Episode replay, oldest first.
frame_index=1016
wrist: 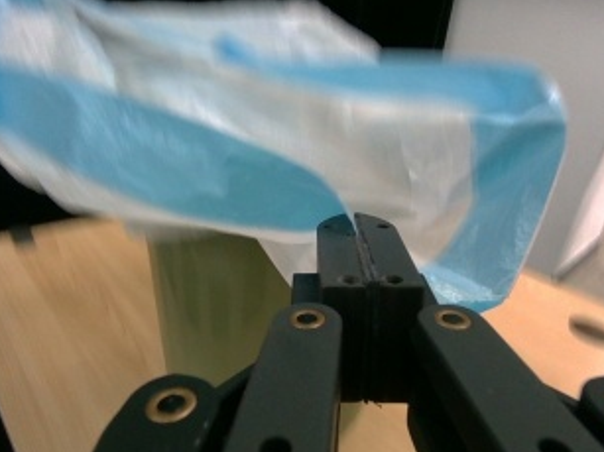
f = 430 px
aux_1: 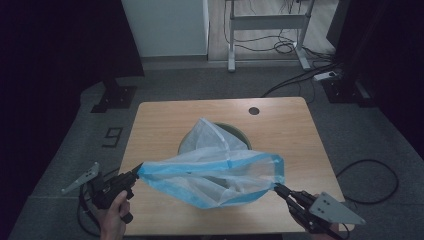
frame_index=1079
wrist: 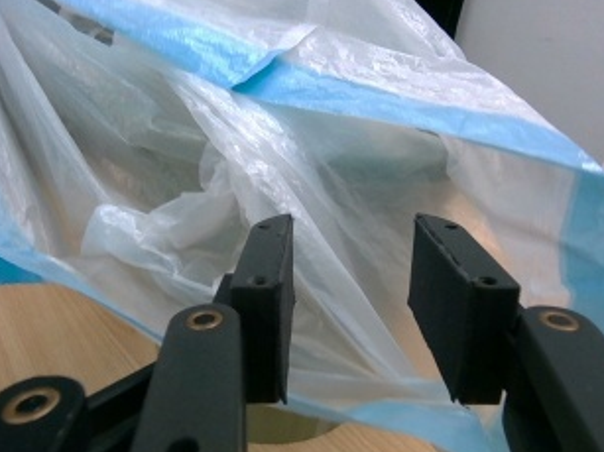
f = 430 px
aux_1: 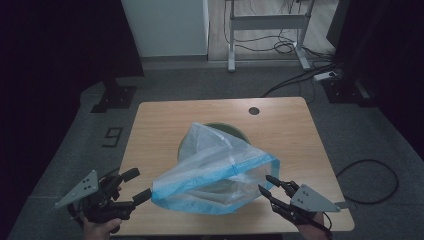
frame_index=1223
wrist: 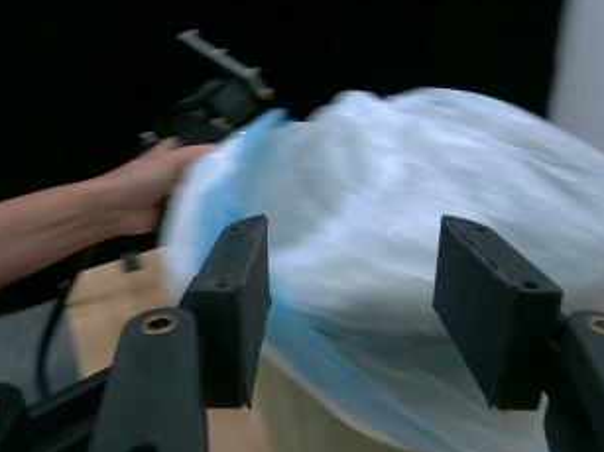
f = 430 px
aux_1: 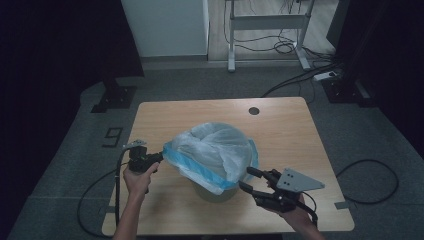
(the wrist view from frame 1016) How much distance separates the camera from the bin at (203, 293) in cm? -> Maybe 24 cm.
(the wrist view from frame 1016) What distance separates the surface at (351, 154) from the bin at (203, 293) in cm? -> They're about 13 cm apart.
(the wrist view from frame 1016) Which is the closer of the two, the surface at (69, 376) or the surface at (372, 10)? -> Looks like the surface at (69, 376).
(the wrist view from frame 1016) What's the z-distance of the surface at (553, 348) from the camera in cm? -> Roughly 44 cm from the viewpoint.
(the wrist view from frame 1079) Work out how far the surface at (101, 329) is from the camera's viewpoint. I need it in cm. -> 33 cm, roughly.
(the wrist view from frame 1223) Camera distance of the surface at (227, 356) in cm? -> It's 7 cm away.
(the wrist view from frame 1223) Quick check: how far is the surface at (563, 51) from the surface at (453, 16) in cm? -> I'd say 57 cm.
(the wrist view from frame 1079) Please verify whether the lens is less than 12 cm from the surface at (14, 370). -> nope
